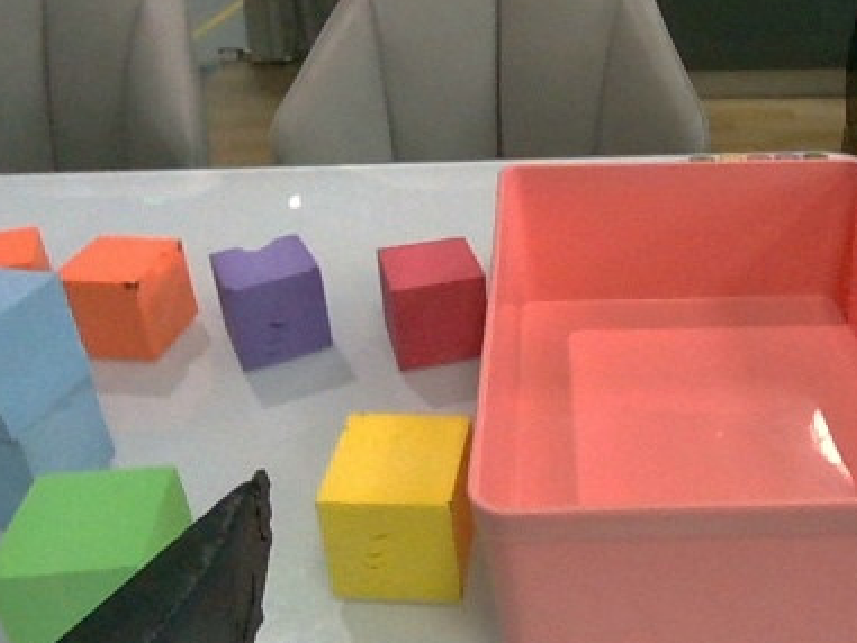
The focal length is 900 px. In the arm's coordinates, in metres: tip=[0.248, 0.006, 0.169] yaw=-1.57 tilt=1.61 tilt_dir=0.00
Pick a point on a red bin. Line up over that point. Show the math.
Red bin: at (756, 551)
Where the gripper would land: below the picture
Gap right in the picture: about 0.069 m
Gap up in the picture: about 0.169 m
Picture right, in the arm's axes = (cos(yaw), sin(yaw)) = (cos(-1.57), sin(-1.57)) = (0.001, -1.000)
Picture up, in the arm's axes = (-sin(yaw), cos(yaw)) = (1.000, 0.001)
Move = gap right * picture right + gap up * picture up = 0.069 * (0.001, -1.000) + 0.169 * (1.000, 0.001) = (0.169, -0.069) m
Goal = tip + move = (0.248, 0.006) + (0.169, -0.069) = (0.417, -0.063) m
Length of the move = sqrt(0.169^2 + (-0.069)^2) = 0.183 m
Already lined up (within 0.02 m)? 0.183 >= 0.02, so no
